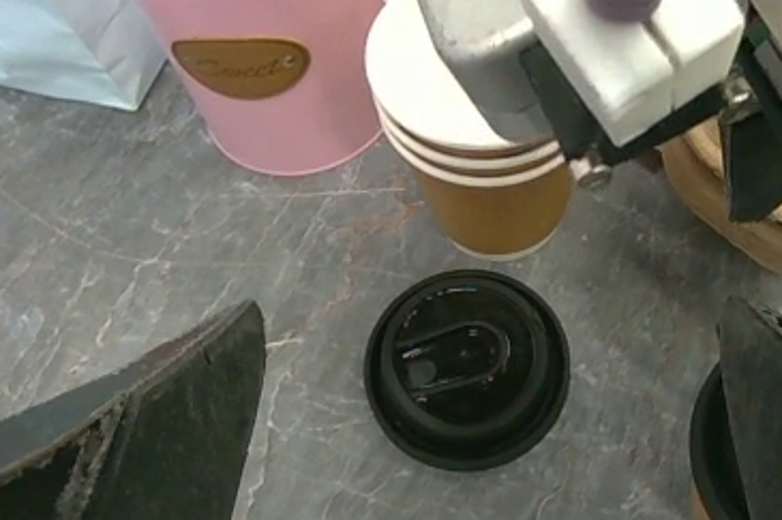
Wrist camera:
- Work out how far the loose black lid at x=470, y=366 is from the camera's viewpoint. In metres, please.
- 0.353 meters.
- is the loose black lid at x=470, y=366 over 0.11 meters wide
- No.
